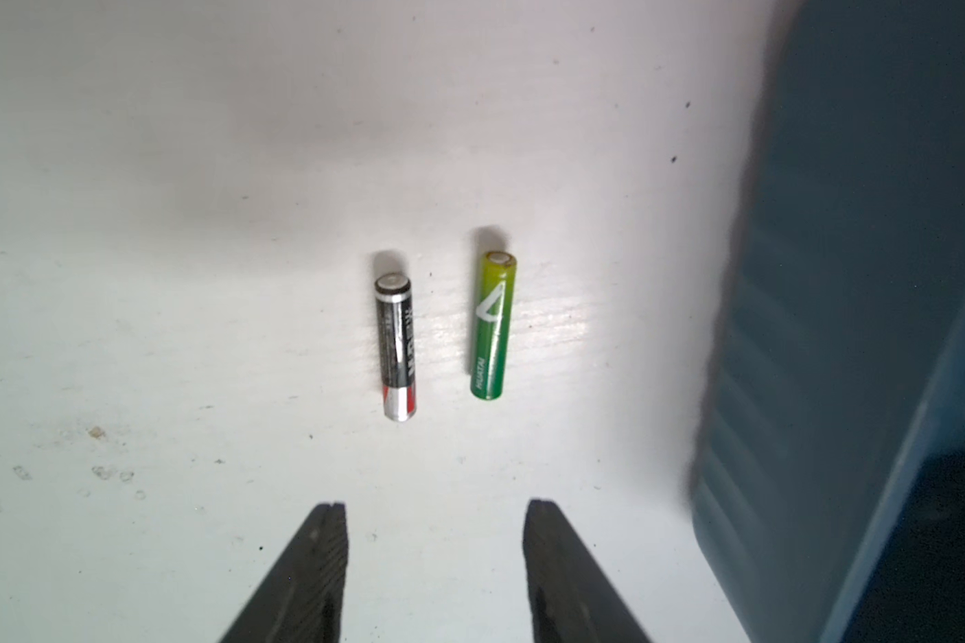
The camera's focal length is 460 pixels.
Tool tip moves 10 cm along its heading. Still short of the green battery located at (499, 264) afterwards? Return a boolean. false
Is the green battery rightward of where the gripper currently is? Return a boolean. true
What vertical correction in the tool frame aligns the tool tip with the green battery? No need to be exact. up 3 cm
